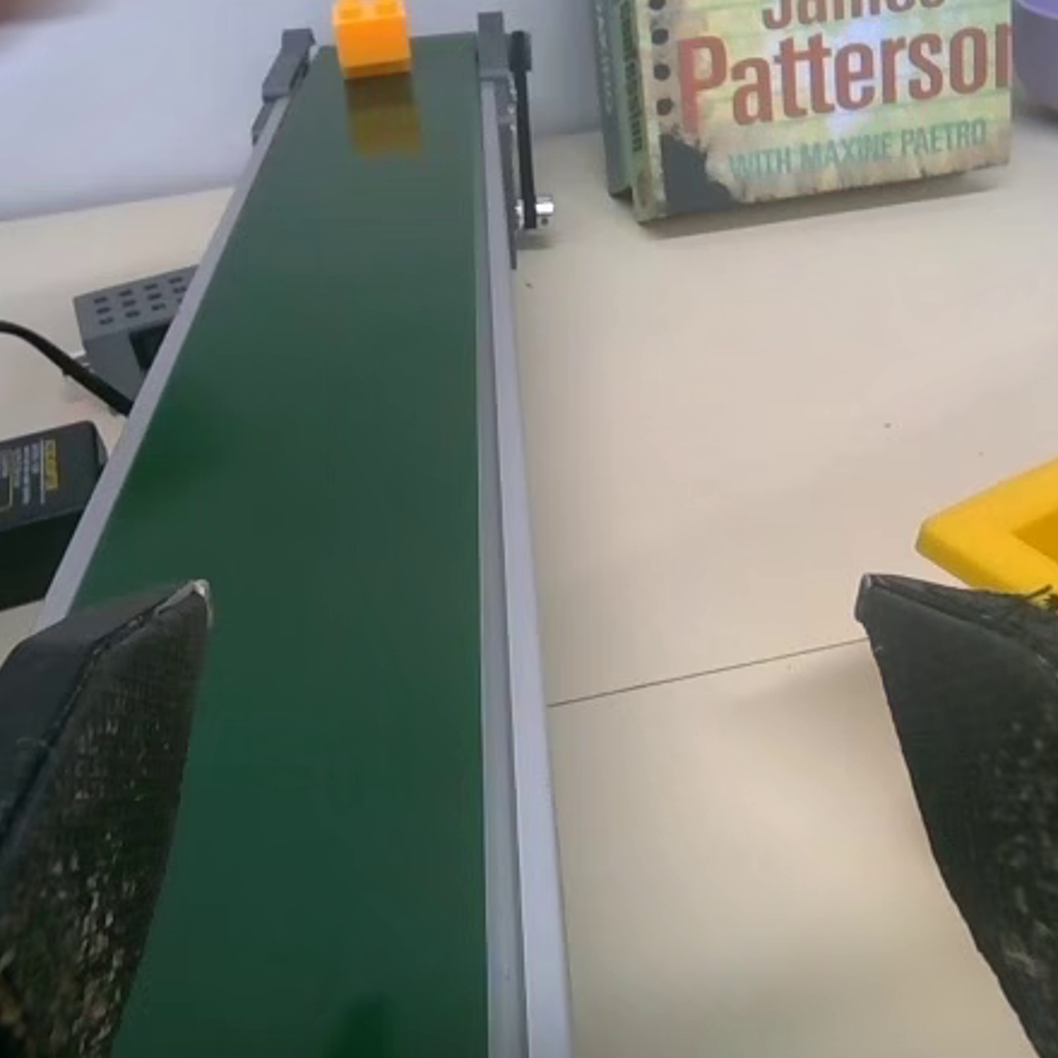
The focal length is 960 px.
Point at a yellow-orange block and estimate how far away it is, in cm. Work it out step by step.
Position in the image: (371, 27)
Edge pixels: (367, 0), (378, 74)
Span in the image = √((378 - 367)² + (74 - 0)²) = 75 px
True span ≈ 3.3 cm
Depth = focal length × true span / span in the image = 960 × 3.3 / 75 = 42.2 cm
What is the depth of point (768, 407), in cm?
34.2
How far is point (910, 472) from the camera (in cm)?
30.8
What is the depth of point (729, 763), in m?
0.232
